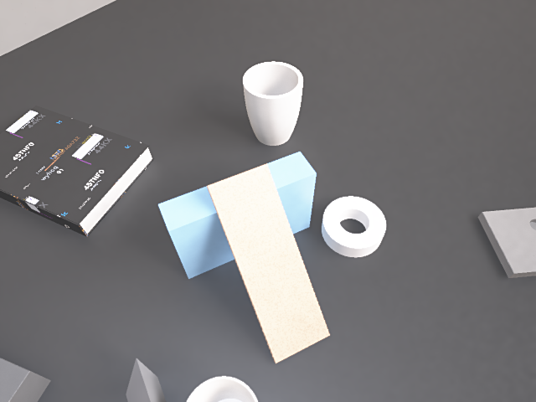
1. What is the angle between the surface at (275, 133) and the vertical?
11°.
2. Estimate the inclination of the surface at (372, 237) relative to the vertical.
90°.
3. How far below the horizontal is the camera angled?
53°.
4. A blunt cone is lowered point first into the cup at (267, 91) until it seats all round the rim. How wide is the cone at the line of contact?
2.3 inches.
